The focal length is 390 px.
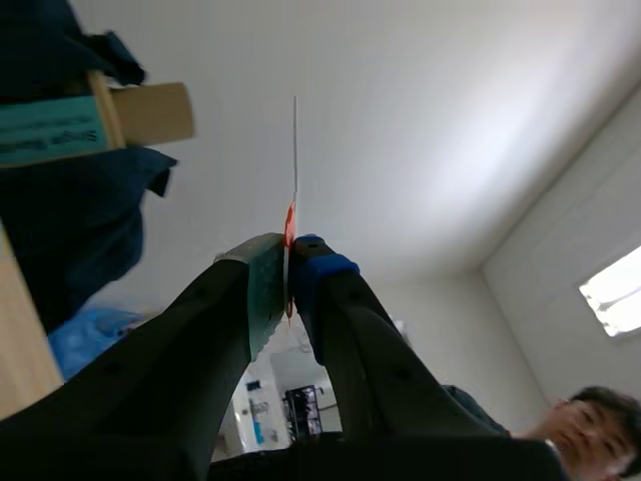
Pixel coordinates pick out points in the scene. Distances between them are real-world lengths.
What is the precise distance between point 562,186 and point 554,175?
2.50 inches

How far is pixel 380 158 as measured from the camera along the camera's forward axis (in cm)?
138.3

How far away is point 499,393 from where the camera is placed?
234.1 centimetres

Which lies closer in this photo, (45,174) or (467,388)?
(45,174)

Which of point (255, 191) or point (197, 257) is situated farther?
point (197, 257)

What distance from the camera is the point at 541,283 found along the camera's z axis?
2.051 meters

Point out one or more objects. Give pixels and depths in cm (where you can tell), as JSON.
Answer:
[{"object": "person", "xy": [586, 426]}, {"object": "thin pale sheet", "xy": [294, 160], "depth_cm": 128.0}]

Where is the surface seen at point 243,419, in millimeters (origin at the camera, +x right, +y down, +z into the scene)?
(-449, 981, 2106)

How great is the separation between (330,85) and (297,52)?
0.138 m

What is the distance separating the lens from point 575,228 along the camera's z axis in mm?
1728

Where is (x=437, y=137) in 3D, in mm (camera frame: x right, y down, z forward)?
(381, -346, 1352)

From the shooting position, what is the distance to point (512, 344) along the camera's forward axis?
2456mm

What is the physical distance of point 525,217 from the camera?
2.035 metres

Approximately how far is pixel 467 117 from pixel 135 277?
4.812 ft

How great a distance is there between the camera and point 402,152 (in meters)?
1.376

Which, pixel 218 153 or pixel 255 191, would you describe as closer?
pixel 218 153

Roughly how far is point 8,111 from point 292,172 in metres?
0.948

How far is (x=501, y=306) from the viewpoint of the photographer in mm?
2480
